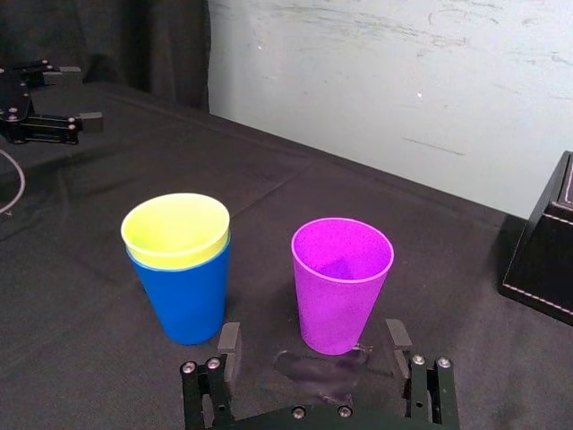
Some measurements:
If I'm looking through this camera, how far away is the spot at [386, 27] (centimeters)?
64.8

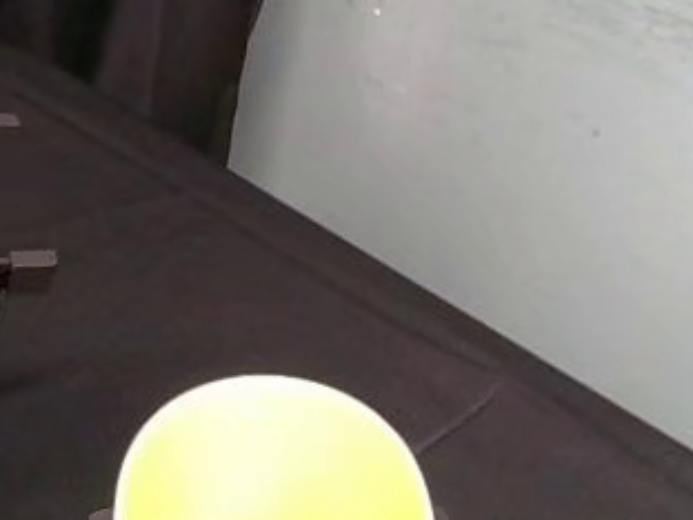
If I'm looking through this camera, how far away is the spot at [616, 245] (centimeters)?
77.1

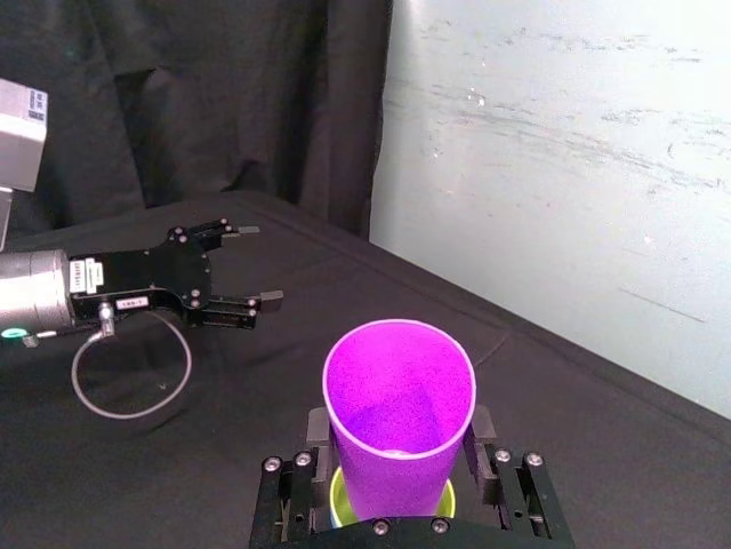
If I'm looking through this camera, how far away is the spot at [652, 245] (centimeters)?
64.3

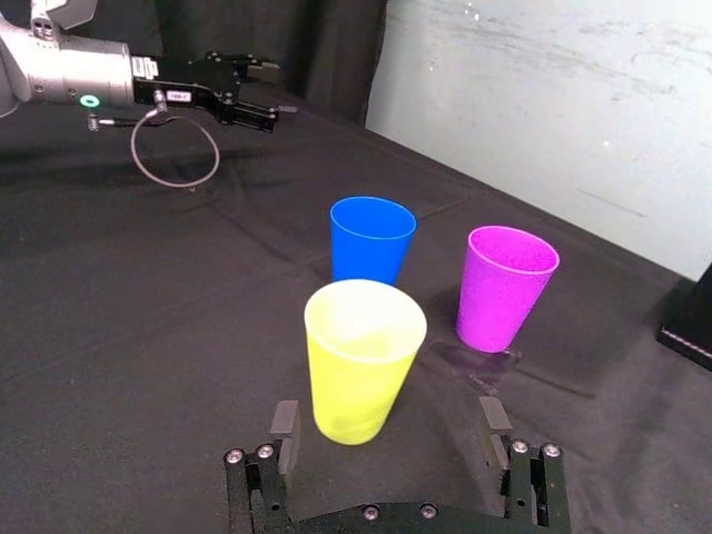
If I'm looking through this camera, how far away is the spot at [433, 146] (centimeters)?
99.4

